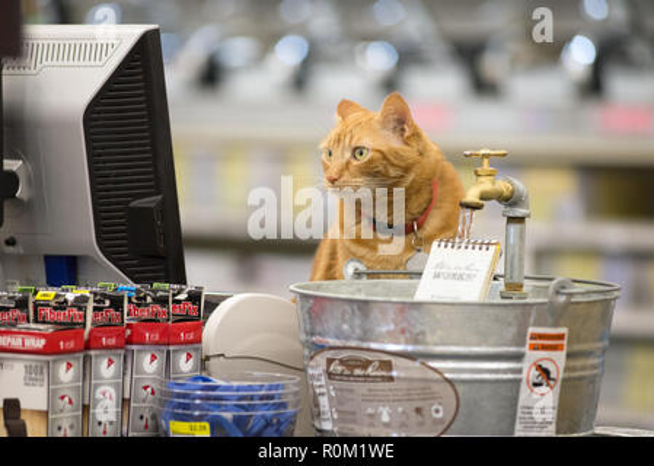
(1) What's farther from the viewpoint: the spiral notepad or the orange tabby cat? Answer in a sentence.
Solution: Looking at the spiral notepad and the orange tabby cat, the one further back is the orange tabby cat.
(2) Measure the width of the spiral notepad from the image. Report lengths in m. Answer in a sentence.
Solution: The span of the spiral notepad from edge to edge is 0.09 metres.
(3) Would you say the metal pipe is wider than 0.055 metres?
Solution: no
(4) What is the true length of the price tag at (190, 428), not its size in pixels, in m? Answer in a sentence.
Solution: Physically, the price tag at (190, 428) is about 0.05 metres in length.
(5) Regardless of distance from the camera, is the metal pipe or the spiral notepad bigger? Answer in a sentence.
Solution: Of the metal pipe and the spiral notepad, the bigger one in real life is the metal pipe.
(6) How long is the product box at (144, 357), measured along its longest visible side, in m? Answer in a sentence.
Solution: The physical length of the product box at (144, 357) comes to roughly 0.20 metres.
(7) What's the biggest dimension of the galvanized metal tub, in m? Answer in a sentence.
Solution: Tip to tip, the galvanized metal tub measures about 0.39 metres.
